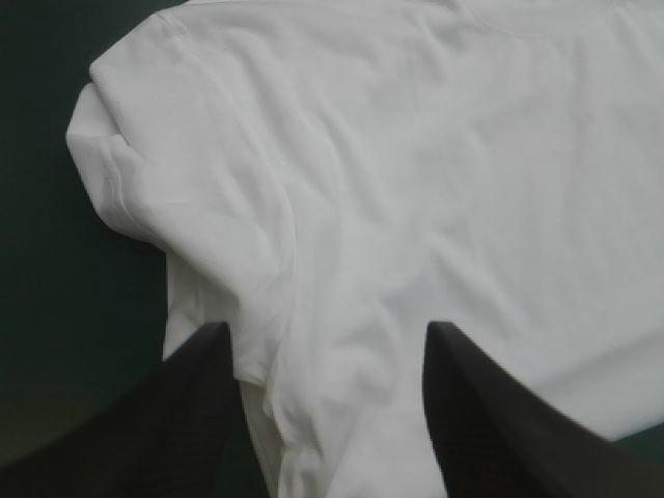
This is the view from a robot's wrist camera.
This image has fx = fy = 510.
<question>find the forward offset of the sleeve from the fingertips along the tool axis
Tell me briefly.</question>
<answer>Roughly 15.0 cm.</answer>
<question>Please report the left/right offset of the sleeve from the gripper. Tell me briefly.</question>
<answer>Roughly 7.5 cm left.</answer>
<question>Vertically, in the tool's frame, how far is it from the tool tip's line to the sleeve? Tell me briefly.</question>
<answer>0.3 cm up in the wrist view.</answer>
